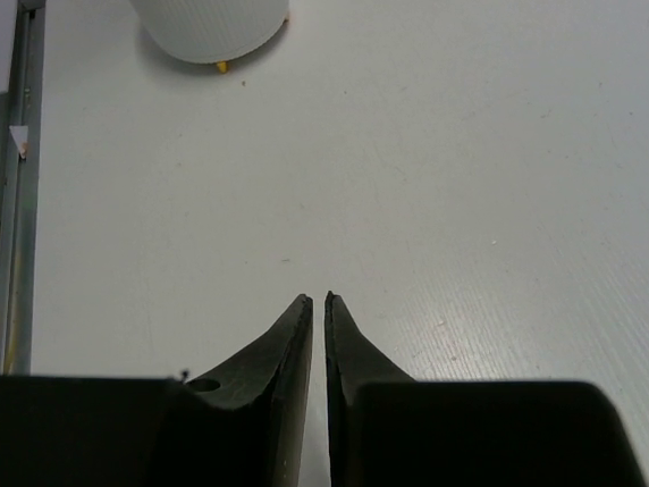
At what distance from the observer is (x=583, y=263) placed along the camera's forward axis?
11.68 inches

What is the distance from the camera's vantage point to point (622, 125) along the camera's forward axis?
343mm

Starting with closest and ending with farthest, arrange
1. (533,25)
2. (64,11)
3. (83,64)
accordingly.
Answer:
1. (533,25)
2. (83,64)
3. (64,11)

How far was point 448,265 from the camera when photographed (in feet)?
1.025

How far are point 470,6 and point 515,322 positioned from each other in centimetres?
32.1

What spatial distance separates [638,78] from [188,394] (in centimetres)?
44.9

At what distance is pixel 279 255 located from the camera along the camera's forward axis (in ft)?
1.108

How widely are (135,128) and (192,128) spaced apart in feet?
0.192

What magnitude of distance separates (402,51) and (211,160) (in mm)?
204

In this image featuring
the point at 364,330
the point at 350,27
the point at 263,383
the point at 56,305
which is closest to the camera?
the point at 263,383

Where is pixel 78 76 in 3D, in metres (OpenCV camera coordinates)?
(-0.260, -0.176, 0.479)

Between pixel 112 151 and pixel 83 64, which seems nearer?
pixel 112 151

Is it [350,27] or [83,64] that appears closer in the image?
[350,27]

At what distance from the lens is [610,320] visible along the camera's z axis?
0.276m

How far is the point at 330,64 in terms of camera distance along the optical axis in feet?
1.400

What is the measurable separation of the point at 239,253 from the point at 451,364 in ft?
0.572

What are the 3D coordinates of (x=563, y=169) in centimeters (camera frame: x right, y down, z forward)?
(18.2, -5.6, 33.3)

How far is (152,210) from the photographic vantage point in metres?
0.378

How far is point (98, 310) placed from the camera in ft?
1.119

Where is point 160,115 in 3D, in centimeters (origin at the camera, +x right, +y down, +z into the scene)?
(-15.6, -12.2, 43.1)

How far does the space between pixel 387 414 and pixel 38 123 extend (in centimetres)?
54.5

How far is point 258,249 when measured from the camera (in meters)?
0.344
